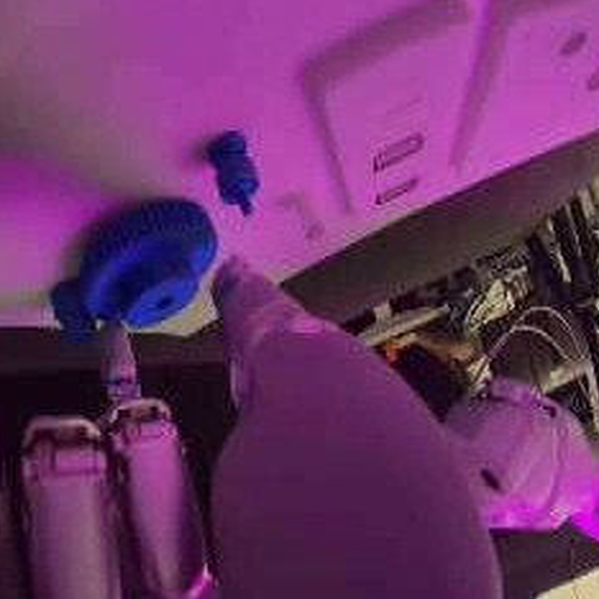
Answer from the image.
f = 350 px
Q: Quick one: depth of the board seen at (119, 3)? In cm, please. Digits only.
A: 5.6
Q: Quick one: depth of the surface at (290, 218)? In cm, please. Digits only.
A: 18.7
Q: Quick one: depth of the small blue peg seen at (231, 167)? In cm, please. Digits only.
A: 10.8
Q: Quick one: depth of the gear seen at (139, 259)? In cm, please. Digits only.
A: 12.1
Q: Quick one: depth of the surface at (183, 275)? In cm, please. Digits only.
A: 13.0
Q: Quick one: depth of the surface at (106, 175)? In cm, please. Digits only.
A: 9.5
